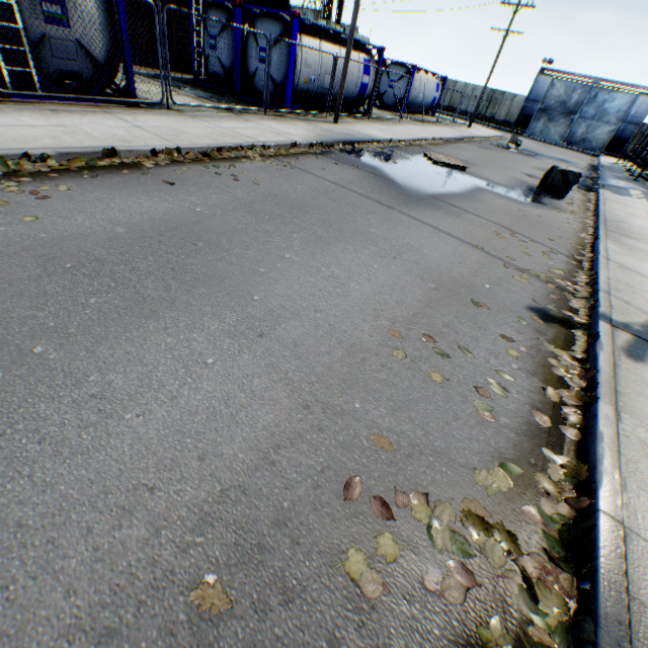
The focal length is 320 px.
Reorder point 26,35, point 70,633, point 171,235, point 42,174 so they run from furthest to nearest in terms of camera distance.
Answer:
point 26,35 > point 42,174 > point 171,235 > point 70,633

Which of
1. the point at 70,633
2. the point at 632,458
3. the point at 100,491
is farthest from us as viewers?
the point at 632,458

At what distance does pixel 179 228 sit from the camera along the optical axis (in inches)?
167

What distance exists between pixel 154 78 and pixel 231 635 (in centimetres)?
1827

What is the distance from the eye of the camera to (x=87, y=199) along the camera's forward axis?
436 cm

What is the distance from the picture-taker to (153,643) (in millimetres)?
1359

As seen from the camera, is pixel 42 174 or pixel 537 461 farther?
pixel 42 174

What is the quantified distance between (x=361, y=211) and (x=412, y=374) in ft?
13.6

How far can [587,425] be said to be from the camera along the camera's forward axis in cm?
274

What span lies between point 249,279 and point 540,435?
3.11m

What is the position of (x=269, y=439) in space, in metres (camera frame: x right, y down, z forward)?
(-0.36, 0.78, 2.17)

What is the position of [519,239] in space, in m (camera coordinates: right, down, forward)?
(3.99, -1.72, 6.61)

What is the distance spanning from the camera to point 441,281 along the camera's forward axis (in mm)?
4480

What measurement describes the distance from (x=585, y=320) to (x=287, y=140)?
8.22m

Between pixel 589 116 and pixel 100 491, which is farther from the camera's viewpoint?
pixel 589 116

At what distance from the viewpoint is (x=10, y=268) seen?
9.84 feet

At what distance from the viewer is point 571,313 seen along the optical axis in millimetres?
4492

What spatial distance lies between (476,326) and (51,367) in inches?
157

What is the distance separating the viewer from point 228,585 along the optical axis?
1.55 meters

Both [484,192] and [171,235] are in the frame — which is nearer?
[171,235]

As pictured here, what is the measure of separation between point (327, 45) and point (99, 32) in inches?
374

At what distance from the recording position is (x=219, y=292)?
3332mm

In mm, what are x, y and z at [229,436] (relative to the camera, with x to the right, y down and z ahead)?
(-623, 743, 2133)
